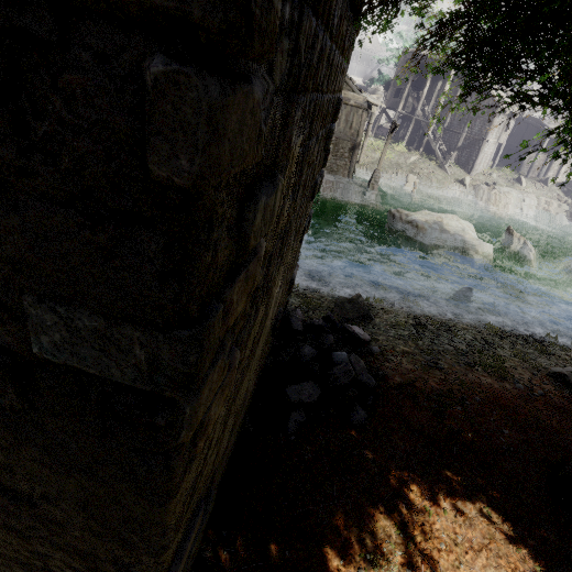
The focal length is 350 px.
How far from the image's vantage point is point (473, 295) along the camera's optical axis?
16.0 metres

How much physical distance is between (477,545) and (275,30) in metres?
6.27

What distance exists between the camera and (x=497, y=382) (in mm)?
8173

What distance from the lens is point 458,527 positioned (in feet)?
15.9

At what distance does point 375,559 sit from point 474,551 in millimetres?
1457

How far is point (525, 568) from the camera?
4494 millimetres

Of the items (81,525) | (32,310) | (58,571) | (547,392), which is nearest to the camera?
(32,310)

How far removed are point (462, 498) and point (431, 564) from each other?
3.98ft

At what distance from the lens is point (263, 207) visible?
1.91 meters

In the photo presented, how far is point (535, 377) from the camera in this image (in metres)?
8.92

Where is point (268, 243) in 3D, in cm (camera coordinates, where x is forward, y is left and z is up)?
(279, 12, 34)

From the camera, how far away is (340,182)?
27.2 m

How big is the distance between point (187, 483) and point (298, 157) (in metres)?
2.66

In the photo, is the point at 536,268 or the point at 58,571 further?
the point at 536,268

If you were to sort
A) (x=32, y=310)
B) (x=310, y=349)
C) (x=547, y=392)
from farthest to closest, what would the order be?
(x=547, y=392)
(x=310, y=349)
(x=32, y=310)

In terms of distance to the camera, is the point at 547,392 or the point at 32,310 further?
the point at 547,392

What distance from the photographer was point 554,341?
40.0ft

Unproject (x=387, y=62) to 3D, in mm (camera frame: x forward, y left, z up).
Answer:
(43871, -12925, 28226)

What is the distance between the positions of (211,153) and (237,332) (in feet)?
5.67

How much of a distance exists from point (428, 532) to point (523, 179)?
40938 mm

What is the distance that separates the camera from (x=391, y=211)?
72.5ft

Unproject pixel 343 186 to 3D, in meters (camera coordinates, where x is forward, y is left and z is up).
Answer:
(26.70, -4.48, 7.63)
